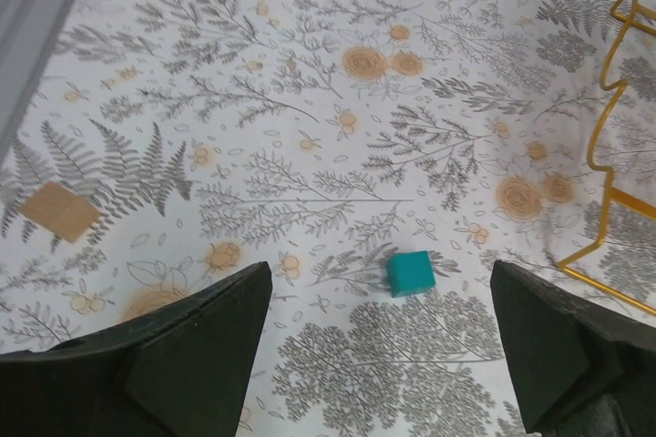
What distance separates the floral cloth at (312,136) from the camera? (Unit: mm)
~314 mm
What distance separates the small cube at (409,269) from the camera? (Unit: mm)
~260 mm
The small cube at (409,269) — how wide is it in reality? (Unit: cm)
~3.0 cm
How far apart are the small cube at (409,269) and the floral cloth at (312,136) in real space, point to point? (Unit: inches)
~5.3 in
